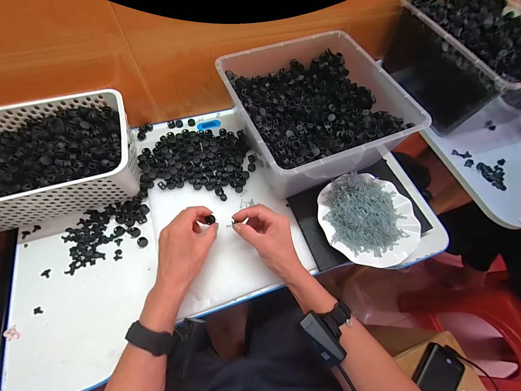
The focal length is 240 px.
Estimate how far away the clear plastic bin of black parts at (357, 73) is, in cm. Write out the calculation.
Opposite edges: (266, 179), (424, 110)
True span ≈ 35.8 cm
Apparent span = √((424 − 266)² + (179 − 110)²) = 172 px
Depth = focal length × true span ÷ apparent span = 240 × 35.8 ÷ 172 = 50.0 cm
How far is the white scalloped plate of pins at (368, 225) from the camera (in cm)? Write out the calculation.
Opposite edges: (318, 222), (419, 222)
True span ≈ 19.6 cm
Apparent span = 419 − 318 = 101 px
Depth = focal length × true span ÷ apparent span = 240 × 19.6 ÷ 101 = 46.6 cm
